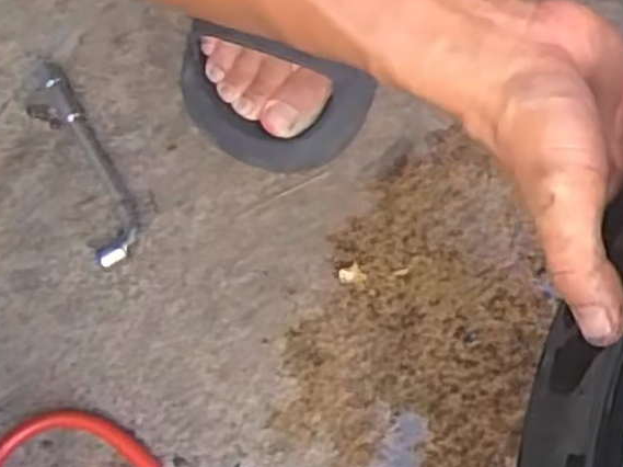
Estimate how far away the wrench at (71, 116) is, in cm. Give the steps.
Opposite edges: (39, 63), (128, 257)
Physical size across the view ≈ 13.1 cm
Size in the image = √((128 − 39)² + (257 − 63)²) = 213 px
Focal length ≈ 830 px
Distance = focal length × physical size ÷ size in the image = 830 × 13.1 ÷ 213 = 51.0 cm
